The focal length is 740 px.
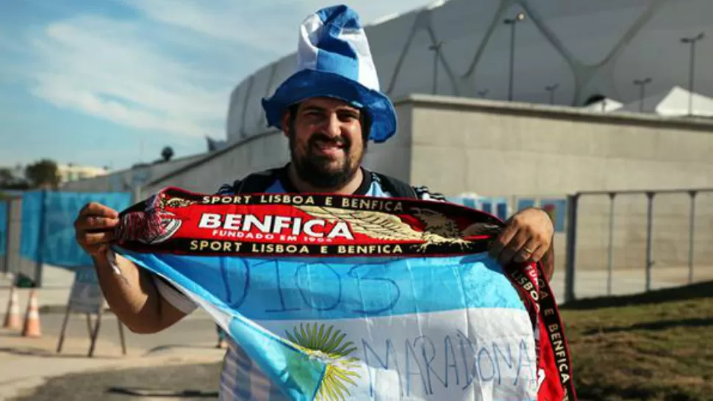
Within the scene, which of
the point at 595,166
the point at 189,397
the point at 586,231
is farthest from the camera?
the point at 595,166

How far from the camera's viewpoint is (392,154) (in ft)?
77.5

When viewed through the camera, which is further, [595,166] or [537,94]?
[537,94]

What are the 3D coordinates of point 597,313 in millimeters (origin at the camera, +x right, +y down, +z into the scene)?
(3608, 1691, 11102)

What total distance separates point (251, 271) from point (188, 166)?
40.0 m

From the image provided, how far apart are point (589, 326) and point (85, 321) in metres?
8.50

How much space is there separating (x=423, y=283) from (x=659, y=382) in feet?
16.1

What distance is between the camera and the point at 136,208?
103 inches

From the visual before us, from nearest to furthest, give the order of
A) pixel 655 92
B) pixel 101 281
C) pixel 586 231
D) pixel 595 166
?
pixel 101 281
pixel 586 231
pixel 595 166
pixel 655 92

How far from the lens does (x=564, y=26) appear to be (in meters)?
65.1

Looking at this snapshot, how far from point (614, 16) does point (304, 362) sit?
6475 centimetres

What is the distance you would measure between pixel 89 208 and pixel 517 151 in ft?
74.9

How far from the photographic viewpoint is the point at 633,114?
1050 inches

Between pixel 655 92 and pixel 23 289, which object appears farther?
pixel 655 92

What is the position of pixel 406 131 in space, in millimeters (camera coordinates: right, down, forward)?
(1576, -2175, 23188)

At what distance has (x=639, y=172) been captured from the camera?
86.1 feet

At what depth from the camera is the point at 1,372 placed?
26.9ft

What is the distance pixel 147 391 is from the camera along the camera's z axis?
7.39 m

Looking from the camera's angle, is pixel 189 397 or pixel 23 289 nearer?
pixel 189 397

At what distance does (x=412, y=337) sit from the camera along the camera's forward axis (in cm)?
254

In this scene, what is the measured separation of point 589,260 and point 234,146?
67.9ft

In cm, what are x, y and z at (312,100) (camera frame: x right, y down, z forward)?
(-16, -36, 266)

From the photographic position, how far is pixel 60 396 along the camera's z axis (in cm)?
717
